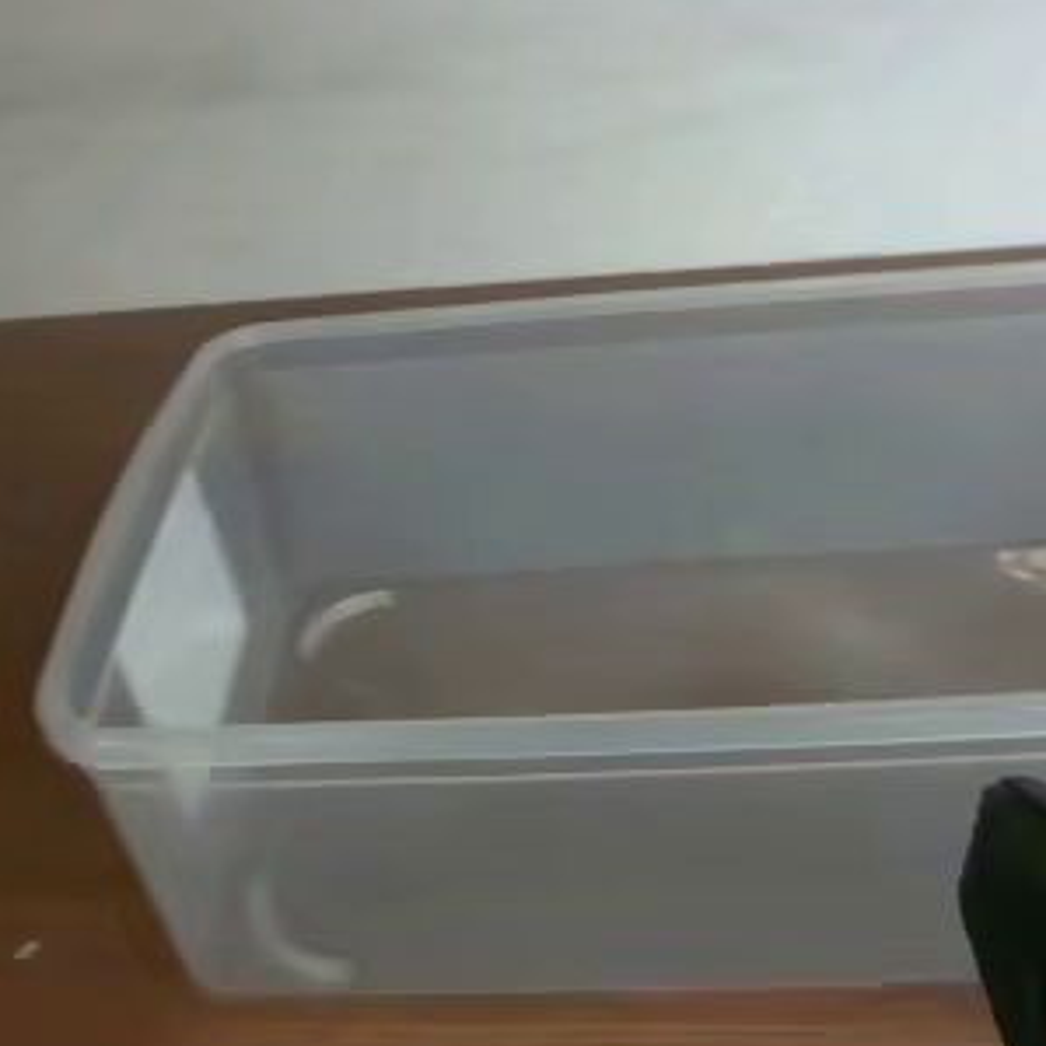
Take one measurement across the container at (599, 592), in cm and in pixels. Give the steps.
Physical span ~ 19.5 cm
Edge pixels: (785, 286), (809, 982)
Apparent span = sqrt((809 - 785)**2 + (982 - 286)**2) = 696 px
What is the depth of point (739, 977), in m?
0.263
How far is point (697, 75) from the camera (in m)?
0.572
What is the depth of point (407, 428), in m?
0.377
